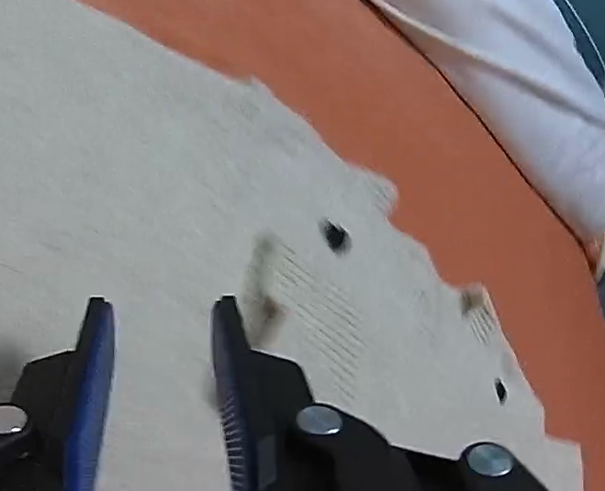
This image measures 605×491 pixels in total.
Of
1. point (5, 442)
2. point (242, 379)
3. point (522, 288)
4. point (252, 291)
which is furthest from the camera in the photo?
point (522, 288)

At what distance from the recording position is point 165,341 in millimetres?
195

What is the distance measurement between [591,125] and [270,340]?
1.267 metres

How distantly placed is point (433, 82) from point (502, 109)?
0.804 ft

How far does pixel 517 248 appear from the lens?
0.745m

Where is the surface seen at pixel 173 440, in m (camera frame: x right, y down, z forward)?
(-0.040, 0.066, 0.179)

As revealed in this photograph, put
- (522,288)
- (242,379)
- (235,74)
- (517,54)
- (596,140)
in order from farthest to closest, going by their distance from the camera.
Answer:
(596,140), (517,54), (522,288), (235,74), (242,379)

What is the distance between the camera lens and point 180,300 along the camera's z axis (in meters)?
0.208

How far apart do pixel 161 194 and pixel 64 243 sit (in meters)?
0.057

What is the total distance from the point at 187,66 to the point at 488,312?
1.100 ft

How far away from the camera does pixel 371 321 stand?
0.320 m

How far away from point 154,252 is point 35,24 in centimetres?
10.8

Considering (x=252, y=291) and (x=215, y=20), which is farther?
(x=215, y=20)

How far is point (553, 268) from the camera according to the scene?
91.9cm

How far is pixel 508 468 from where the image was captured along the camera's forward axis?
3.00 inches

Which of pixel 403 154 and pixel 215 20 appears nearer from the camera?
pixel 215 20

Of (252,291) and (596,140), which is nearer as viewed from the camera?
(252,291)

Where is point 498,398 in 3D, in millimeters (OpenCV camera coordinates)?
(164, 127, 435)

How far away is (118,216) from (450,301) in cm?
30.1

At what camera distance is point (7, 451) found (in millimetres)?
69

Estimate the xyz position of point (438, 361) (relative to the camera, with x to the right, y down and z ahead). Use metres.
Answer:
(0.094, 0.078, 0.372)

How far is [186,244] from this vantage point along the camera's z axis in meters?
0.224

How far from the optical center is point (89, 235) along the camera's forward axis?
18.5cm
